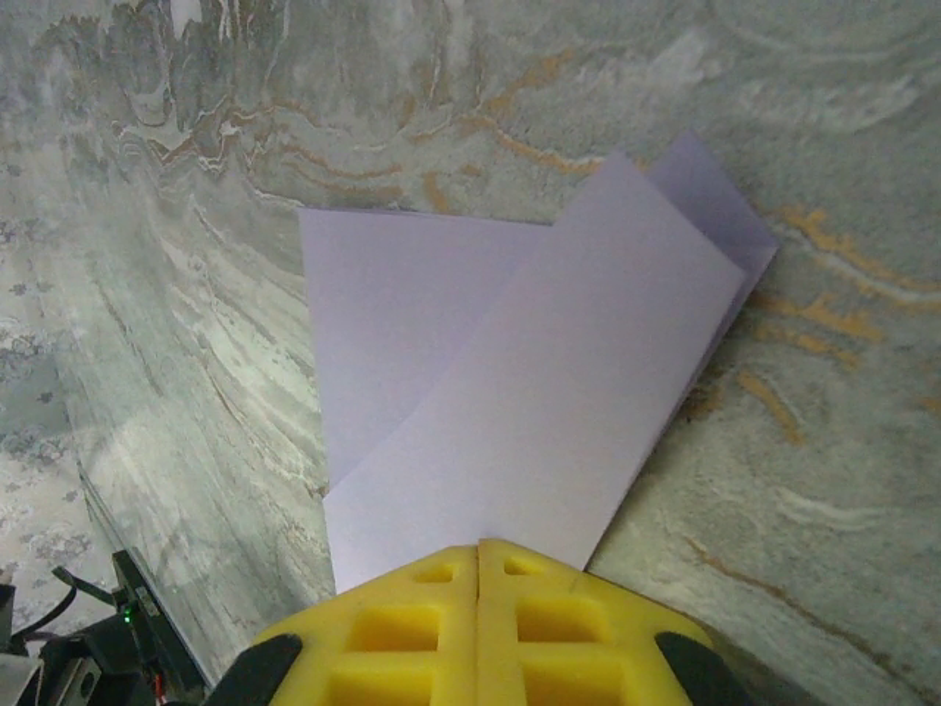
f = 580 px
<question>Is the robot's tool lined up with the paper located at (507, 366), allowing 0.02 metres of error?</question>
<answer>nope</answer>
